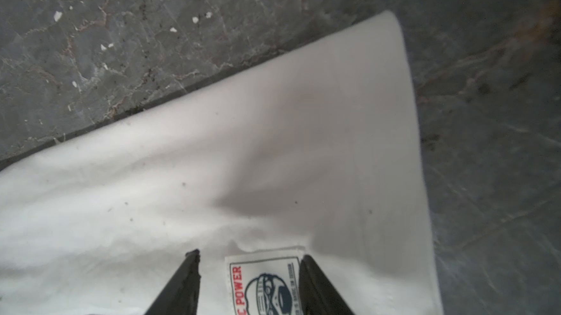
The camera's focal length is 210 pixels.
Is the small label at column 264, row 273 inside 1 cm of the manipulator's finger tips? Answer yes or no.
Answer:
No
